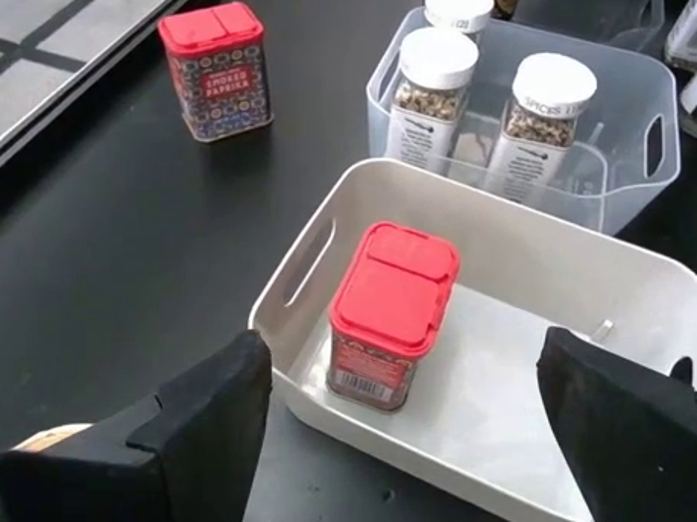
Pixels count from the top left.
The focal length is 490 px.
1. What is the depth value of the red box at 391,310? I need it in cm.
~21.5 centimeters
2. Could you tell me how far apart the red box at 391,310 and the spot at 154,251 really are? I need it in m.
~0.192 meters
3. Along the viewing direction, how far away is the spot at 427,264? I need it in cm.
~23.0 centimeters
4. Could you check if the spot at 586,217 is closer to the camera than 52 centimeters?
yes
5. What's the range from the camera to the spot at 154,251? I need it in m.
~0.333 meters
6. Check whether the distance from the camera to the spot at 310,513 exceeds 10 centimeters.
yes
